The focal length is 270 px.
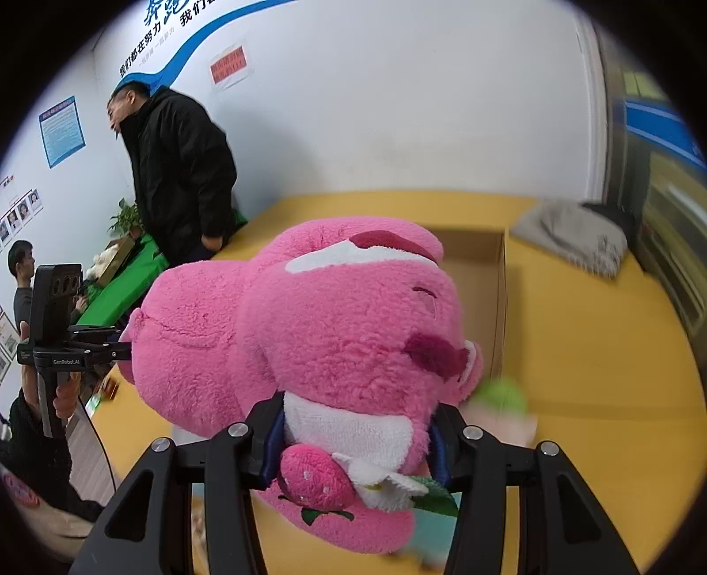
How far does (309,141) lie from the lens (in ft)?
3.024

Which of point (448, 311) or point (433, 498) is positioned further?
point (448, 311)

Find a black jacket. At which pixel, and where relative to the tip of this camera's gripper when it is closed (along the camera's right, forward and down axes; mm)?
(181, 177), offset (-546, 534, -430)

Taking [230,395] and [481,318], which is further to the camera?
[481,318]

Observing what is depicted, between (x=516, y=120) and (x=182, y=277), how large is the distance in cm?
94.9

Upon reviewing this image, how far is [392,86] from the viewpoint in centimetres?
68.1

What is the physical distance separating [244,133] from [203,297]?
1.200 m

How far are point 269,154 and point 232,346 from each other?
115.7 cm

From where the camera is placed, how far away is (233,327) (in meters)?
0.125

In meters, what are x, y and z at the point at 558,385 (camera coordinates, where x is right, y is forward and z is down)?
(0.282, 0.287, 0.114)

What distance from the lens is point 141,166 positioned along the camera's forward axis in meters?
0.601

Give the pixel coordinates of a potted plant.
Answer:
(126, 219)

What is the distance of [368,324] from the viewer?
0.289 feet

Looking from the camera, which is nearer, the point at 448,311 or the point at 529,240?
the point at 448,311

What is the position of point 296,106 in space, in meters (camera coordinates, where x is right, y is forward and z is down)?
(-0.224, 0.832, -0.752)

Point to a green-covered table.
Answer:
[119,288]

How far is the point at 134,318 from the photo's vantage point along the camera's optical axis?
131mm

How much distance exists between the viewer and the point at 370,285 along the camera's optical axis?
0.097 metres

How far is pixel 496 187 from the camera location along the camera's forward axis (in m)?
0.782

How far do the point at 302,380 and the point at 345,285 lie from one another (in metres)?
0.037
